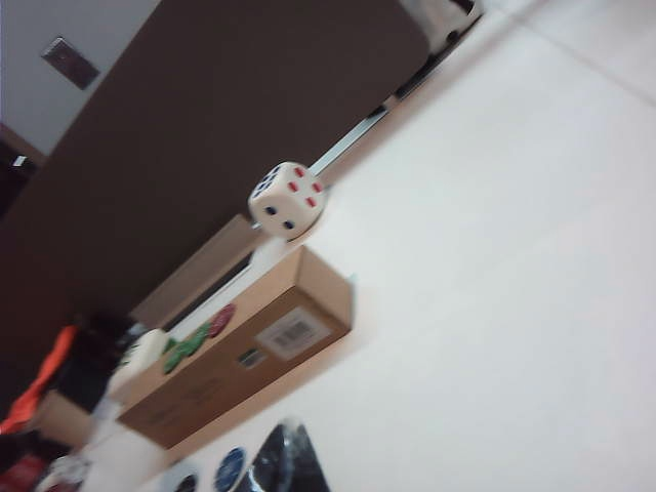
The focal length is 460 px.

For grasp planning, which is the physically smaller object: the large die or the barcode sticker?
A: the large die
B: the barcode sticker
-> B
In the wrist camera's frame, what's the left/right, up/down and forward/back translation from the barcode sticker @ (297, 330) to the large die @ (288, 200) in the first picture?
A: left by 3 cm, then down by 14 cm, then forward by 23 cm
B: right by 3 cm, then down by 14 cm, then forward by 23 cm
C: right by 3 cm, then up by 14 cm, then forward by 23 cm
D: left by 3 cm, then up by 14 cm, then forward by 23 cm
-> D
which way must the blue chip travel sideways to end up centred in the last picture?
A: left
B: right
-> B
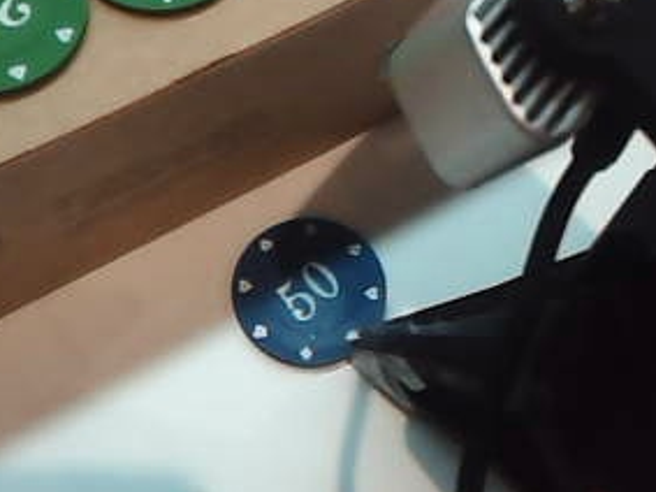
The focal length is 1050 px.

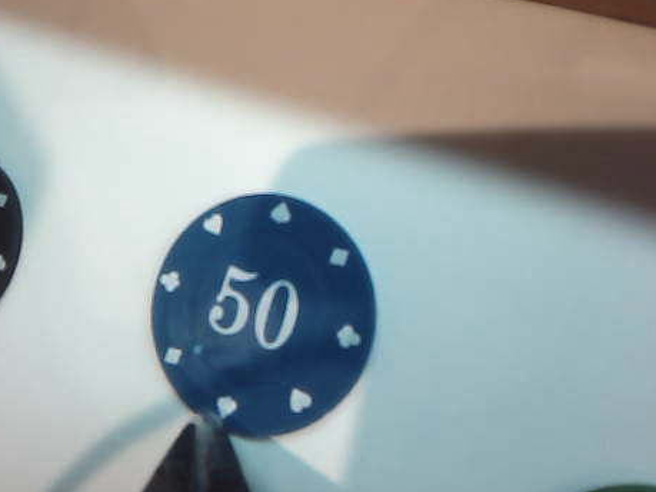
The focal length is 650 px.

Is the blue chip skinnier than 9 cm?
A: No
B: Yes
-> B
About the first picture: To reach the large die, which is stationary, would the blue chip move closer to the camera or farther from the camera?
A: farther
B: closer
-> A
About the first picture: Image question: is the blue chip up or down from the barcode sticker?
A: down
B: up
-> A
